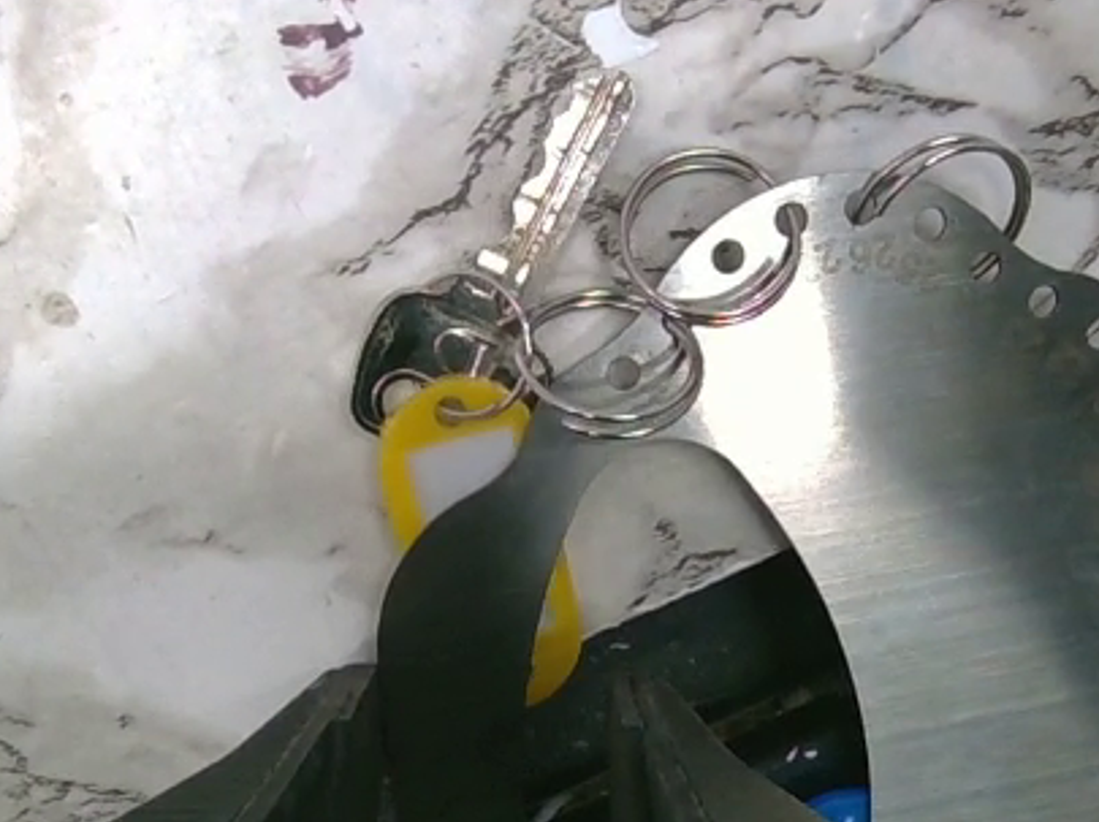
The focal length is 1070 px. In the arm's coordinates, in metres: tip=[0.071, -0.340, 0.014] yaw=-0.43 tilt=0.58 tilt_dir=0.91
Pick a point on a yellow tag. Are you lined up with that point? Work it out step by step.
Yellow tag: at (435, 462)
Spot straight below the gripper: (492, 683)
Gap right in the picture ≈ -0.007 m
Gap up in the picture ≈ 0.032 m
Picture right, in the arm's axes = (cos(yaw), sin(yaw)) = (cos(-0.43), sin(-0.43)) = (0.909, -0.417)
Picture up, in the arm's axes = (-sin(yaw), cos(yaw)) = (0.417, 0.909)
Move = gap right × picture right + gap up × picture up = -0.007 × (0.909, -0.417) + 0.032 × (0.417, 0.909) = (0.007, 0.032) m
Goal = tip + move = (0.071, -0.340) + (0.007, 0.032) = (0.078, -0.308) m
Length of the move = √(0.007² + 0.032²) = 0.033 m
Lined up (within 0.02 m)? 0.033 ≥ 0.02, so no
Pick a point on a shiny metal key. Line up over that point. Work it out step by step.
Shiny metal key: at (405, 348)
Spot straight below the gripper: (492, 683)
Gap right in the picture ≈ -0.011 m
Gap up in the picture ≈ 0.047 m
Picture right, in the arm's axes = (cos(yaw), sin(yaw)) = (cos(-0.43), sin(-0.43)) = (0.909, -0.417)
Picture up, in the arm's axes = (-sin(yaw), cos(yaw)) = (0.417, 0.909)
Move = gap right × picture right + gap up × picture up = -0.011 × (0.909, -0.417) + 0.047 × (0.417, 0.909) = (0.010, 0.047) m
Goal = tip + move = (0.071, -0.340) + (0.010, 0.047) = (0.081, -0.293) m
Length of the move = √(0.010² + 0.047²) = 0.048 m
Lined up before moving (within 0.02 m)? 0.048 ≥ 0.02, so no
